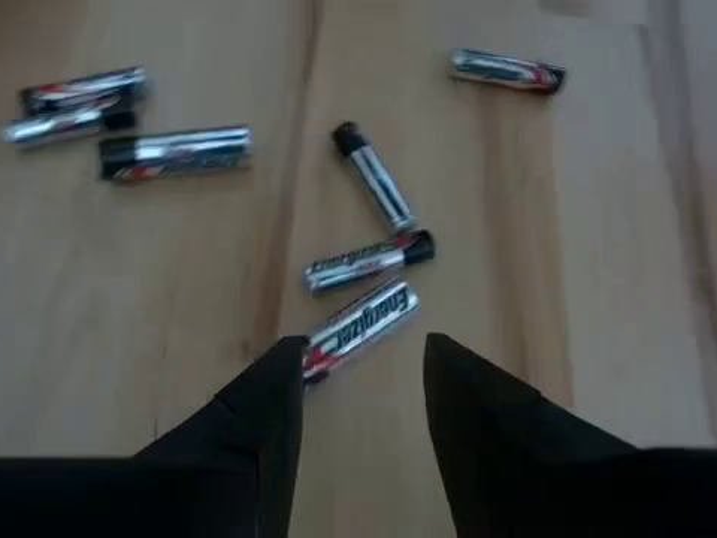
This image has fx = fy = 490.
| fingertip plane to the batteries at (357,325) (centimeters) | 3.6 |
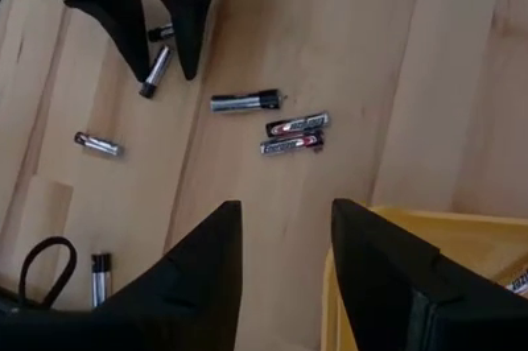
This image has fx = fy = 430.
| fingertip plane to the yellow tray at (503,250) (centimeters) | 11.8 |
